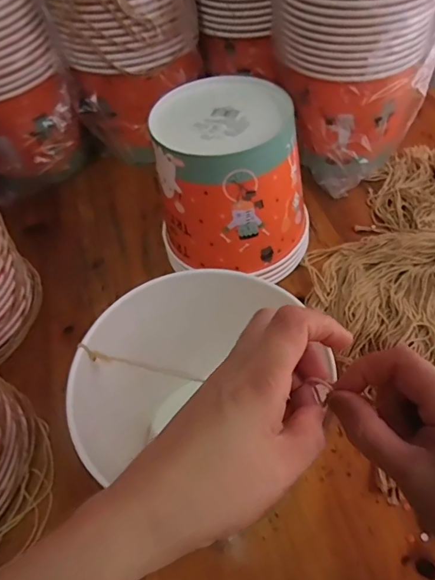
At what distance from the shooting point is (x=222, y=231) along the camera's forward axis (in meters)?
0.43

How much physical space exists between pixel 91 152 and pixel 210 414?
0.54 metres

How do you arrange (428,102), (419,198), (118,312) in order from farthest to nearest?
(428,102)
(419,198)
(118,312)

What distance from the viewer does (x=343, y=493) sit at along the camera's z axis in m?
0.35

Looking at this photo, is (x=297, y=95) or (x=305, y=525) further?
(x=297, y=95)

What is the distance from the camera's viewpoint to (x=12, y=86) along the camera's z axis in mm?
530

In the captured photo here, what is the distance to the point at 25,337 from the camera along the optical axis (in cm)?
48.3

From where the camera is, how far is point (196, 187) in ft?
1.32

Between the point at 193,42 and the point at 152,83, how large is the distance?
66 mm

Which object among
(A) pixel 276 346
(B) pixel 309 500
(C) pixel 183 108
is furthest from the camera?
(C) pixel 183 108

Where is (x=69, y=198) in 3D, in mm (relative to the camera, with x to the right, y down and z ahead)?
(-193, -120, 614)

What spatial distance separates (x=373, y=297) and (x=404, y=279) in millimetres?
37

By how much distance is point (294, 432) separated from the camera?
8.66 inches

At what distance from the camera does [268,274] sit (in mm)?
473

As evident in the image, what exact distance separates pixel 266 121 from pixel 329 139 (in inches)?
6.17

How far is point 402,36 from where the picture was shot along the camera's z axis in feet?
1.47

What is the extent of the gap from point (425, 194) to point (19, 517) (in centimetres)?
51.9

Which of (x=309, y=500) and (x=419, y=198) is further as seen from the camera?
(x=419, y=198)

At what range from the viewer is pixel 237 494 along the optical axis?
0.633ft

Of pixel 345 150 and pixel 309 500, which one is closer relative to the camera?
pixel 309 500

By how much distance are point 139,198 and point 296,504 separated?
1.346 ft

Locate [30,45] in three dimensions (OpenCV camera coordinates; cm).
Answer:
(-20.1, -26.4, 51.3)

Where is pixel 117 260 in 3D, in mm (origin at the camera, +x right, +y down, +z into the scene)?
(-114, -34, 537)
